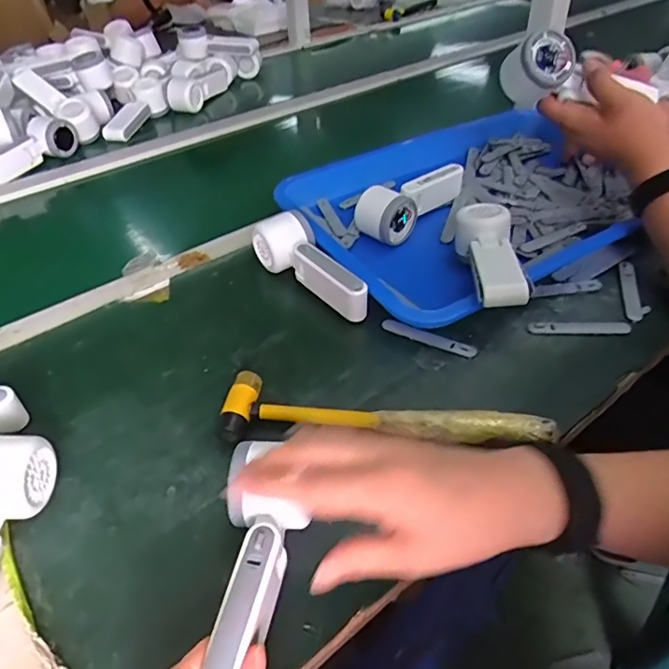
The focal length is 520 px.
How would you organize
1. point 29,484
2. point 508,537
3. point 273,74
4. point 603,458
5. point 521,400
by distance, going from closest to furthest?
point 508,537 → point 603,458 → point 29,484 → point 521,400 → point 273,74

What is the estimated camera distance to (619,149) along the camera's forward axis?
0.587 meters

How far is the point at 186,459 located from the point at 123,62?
0.953m

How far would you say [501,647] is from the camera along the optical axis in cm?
93.6

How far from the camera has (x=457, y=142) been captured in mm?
865

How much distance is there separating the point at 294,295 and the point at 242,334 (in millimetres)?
80

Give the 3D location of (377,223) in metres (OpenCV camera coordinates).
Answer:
(0.050, -0.128, 0.605)

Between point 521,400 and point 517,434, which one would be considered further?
point 521,400

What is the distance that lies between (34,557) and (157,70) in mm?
992

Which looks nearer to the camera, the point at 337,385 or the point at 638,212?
the point at 337,385

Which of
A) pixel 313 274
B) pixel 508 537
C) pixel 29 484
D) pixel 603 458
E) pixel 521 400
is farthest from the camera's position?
pixel 313 274

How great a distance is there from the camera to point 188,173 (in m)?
2.074

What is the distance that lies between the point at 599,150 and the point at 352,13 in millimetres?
1313

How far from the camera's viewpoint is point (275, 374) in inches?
19.43

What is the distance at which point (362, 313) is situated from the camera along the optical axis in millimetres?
534

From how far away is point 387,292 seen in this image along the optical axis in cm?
51.9

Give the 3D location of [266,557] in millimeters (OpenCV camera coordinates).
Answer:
(-41, 135, 318)

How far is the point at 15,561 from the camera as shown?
14.55 inches

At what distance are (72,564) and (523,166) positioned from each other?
0.721m

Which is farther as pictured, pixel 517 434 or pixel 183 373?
pixel 183 373

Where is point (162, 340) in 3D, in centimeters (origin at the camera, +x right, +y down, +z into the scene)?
(-17.4, 0.6, 52.8)

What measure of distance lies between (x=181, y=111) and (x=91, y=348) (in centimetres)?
63.4

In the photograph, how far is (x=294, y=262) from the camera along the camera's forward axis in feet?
1.879
